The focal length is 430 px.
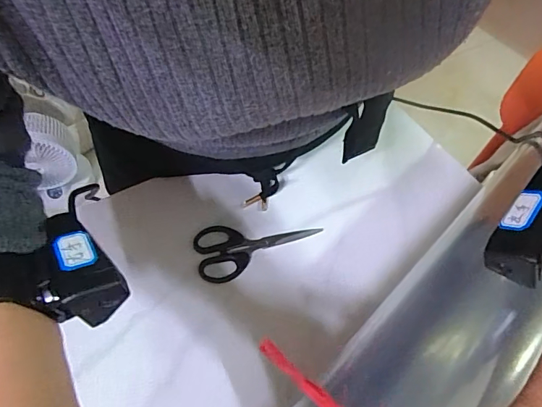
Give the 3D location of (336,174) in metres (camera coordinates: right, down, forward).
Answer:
(0.079, -0.034, 0.520)

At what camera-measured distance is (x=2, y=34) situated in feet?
0.624

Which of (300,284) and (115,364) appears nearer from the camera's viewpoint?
(115,364)

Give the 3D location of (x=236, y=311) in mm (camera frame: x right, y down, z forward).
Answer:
(-33, 105, 419)

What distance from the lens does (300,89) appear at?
0.770 feet

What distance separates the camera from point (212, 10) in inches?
7.46

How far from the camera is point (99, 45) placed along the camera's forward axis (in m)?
0.200

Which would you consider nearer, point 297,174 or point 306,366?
point 306,366

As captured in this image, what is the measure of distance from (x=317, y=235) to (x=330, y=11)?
299 millimetres

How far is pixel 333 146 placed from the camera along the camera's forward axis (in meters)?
0.530

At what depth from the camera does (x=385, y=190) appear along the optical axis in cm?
50.6

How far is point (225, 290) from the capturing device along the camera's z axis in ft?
1.413

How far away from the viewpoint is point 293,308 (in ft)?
1.390

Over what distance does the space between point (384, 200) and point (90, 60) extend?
0.371 metres

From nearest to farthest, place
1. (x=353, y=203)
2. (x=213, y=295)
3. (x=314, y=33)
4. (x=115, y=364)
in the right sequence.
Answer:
(x=314, y=33), (x=115, y=364), (x=213, y=295), (x=353, y=203)

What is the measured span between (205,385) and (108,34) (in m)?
0.299

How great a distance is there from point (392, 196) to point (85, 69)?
1.240 ft

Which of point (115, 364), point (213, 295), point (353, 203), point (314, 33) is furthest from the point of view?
point (353, 203)

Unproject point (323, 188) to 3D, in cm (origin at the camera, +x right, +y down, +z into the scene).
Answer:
(6.2, -1.7, 50.9)

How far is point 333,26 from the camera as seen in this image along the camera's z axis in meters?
0.206

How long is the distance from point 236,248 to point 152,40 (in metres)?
0.284

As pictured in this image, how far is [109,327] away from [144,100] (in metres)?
0.265

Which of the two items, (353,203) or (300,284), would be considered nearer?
(300,284)
